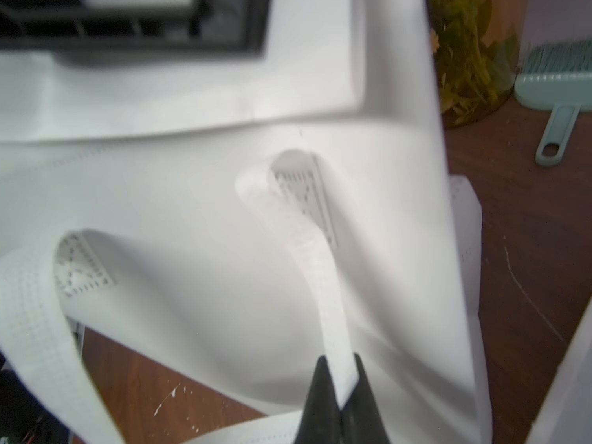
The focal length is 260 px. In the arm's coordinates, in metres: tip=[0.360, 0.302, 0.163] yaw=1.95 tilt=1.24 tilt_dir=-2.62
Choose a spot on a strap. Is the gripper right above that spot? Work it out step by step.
Strap: at (28, 279)
Going straight down, the gripper lands at: (407, 429)
Gap right in the picture ≈ -0.084 m
Gap up in the picture ≈ 0.019 m
Picture right, in the arm's axes = (cos(yaw), sin(yaw)) = (cos(1.95), sin(1.95)) = (-0.370, 0.929)
Picture up, in the arm's axes = (-sin(yaw), cos(yaw)) = (-0.929, -0.370)
Move = gap right × picture right + gap up × picture up = -0.084 × (-0.370, 0.929) + 0.019 × (-0.929, -0.370) = (0.013, -0.085) m
Goal = tip + move = (0.360, 0.302) + (0.013, -0.085) = (0.373, 0.217) m
Distance to move = √(0.013² + (-0.085)²) = 0.086 m
Lined up (within 0.02 m)? 0.086 ≥ 0.02, so no
